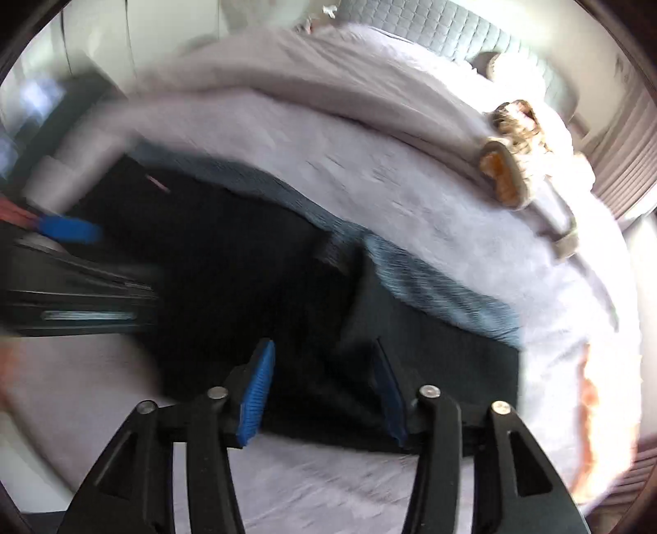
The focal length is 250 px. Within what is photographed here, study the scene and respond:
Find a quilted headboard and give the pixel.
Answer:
(451, 25)

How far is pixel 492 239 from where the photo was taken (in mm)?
270

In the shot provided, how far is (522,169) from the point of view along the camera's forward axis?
0.26 metres

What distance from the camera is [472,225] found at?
26.9cm

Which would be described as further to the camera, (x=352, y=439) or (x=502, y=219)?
(x=502, y=219)

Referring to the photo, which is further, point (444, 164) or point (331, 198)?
point (444, 164)

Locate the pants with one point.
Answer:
(247, 267)

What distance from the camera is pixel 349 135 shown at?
0.29 m

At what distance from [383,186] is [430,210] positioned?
61 mm

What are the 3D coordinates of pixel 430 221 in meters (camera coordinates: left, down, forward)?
(-0.119, -0.063, 0.254)

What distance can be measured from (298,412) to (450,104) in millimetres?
496

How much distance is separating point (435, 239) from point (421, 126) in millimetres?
177

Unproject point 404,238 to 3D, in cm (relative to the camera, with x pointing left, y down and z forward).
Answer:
(-8.1, -4.0, 23.9)

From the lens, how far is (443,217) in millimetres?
261

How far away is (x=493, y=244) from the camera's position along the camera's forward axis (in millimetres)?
266

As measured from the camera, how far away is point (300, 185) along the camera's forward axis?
0.785ft

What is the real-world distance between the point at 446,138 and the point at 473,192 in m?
0.09

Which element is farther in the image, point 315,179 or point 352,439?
point 315,179

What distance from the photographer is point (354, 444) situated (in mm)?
160
